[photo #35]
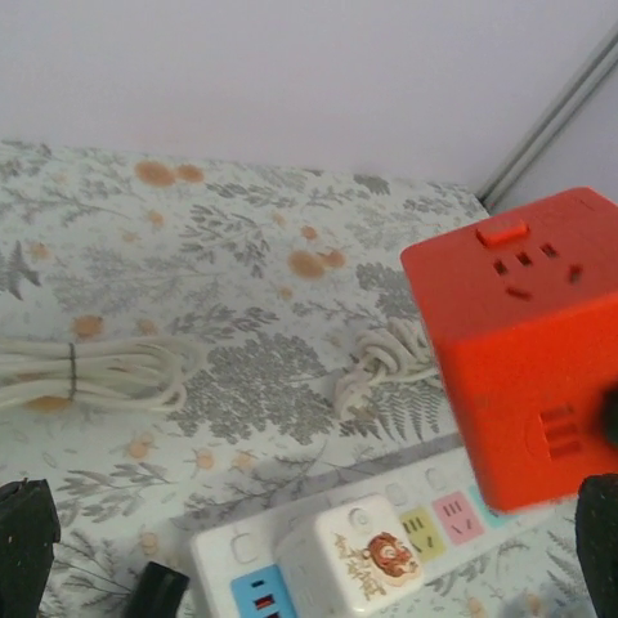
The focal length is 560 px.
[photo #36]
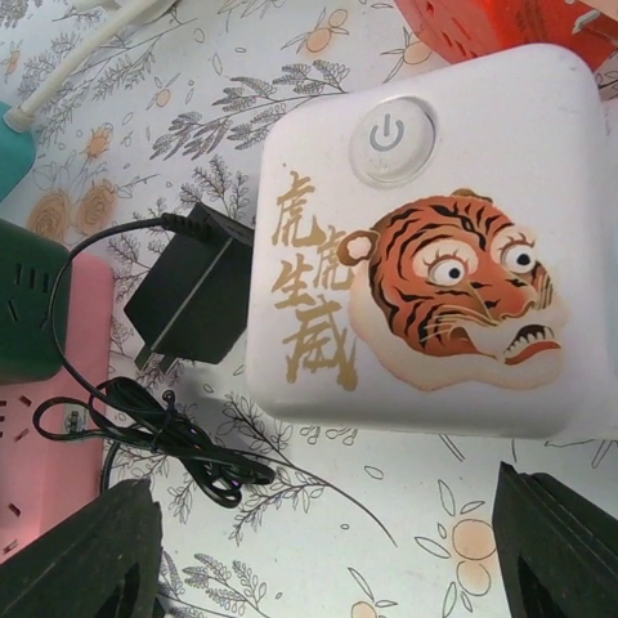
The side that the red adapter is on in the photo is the right.
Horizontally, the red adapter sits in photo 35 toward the right.
